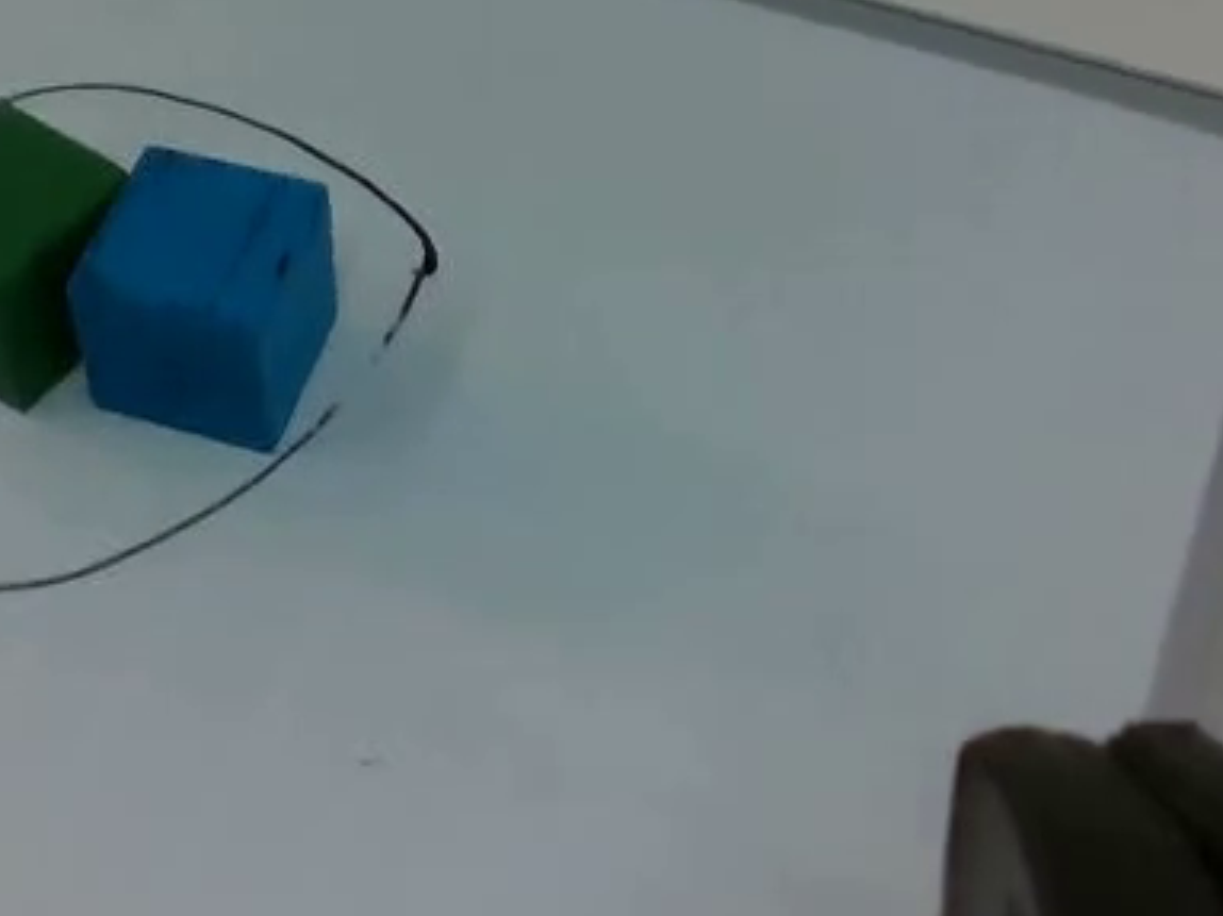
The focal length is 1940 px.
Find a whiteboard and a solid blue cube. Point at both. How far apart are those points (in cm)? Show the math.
Whiteboard: pixel (806, 406), depth ≈ 48.3 cm
Solid blue cube: pixel (202, 288), depth ≈ 44.6 cm
Offset across the image ≈ 15.0 cm
Depth offset = 48.3 - 44.6 = 3.7 cm
Straight-line distance = √(offset across the image² + depth offset²) = √(15.0² + 3.7²) = 15.4 cm
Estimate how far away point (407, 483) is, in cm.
47.2
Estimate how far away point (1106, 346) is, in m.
0.492
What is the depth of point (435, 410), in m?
0.486
